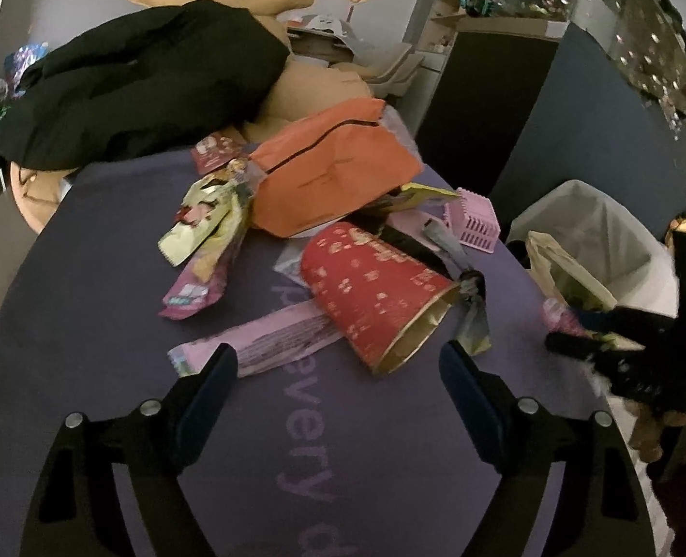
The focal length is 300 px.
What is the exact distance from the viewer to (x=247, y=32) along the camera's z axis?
461 millimetres

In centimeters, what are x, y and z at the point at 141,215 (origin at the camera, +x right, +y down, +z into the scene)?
(-19.1, -5.9, 23.1)

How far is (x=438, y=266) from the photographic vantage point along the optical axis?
23.2cm

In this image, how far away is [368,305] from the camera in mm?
148

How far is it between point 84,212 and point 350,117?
283mm

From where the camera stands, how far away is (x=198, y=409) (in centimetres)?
7.4

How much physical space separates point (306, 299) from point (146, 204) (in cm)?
19.4

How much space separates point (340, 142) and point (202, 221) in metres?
0.124

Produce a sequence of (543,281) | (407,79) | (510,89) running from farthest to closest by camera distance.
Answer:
(407,79)
(510,89)
(543,281)

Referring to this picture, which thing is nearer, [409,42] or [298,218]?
[298,218]

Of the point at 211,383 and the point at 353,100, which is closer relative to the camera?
the point at 211,383

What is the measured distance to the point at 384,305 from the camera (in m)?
0.143

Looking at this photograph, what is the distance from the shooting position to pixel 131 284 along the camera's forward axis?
178mm

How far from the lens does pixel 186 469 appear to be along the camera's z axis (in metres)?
0.109

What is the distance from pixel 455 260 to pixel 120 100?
45.8 centimetres

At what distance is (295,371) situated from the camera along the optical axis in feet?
0.549

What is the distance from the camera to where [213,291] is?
160 millimetres

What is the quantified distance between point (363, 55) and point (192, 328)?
8.504 ft

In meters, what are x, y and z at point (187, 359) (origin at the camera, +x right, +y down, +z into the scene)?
(-0.084, 0.045, 0.142)

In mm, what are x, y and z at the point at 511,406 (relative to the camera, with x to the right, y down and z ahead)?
(49, 38, 71)

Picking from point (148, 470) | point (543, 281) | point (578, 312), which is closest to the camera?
point (148, 470)

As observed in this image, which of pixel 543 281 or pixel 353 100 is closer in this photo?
pixel 353 100

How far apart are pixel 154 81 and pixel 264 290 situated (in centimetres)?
38.4
